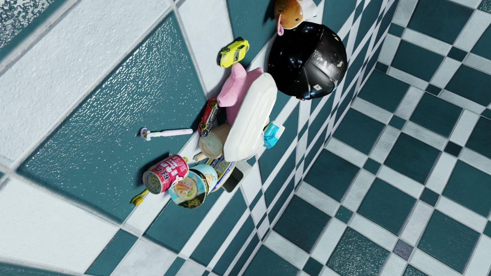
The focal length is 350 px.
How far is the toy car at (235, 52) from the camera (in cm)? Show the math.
Edges: (217, 64), (248, 42)
True size: about 9.2 cm
Apparent size = sqrt((248 - 217)^2 + (64 - 42)^2) = 38 px
Distance = focal length * true size / apparent size = 350 * 9.2 / 38 = 84.7 cm
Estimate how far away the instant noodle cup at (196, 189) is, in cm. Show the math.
Edges: (177, 204), (213, 168)
True size: about 14.2 cm
Apparent size = sqrt((213 - 177)^2 + (204 - 168)^2) = 51 px
Distance = focal length * true size / apparent size = 350 * 14.2 / 51 = 97.5 cm
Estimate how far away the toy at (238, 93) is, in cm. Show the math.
Edges: (261, 67), (228, 123)
True size: about 17.4 cm
Apparent size = sqrt((261 - 228)^2 + (123 - 67)^2) = 65 px
Distance = focal length * true size / apparent size = 350 * 17.4 / 65 = 93.7 cm
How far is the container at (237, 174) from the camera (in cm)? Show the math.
Edges: (247, 162), (224, 190)
True size: about 12.1 cm
Apparent size = sqrt((247 - 224)^2 + (190 - 162)^2) = 36 px
Distance = focal length * true size / apparent size = 350 * 12.1 / 36 = 117.6 cm
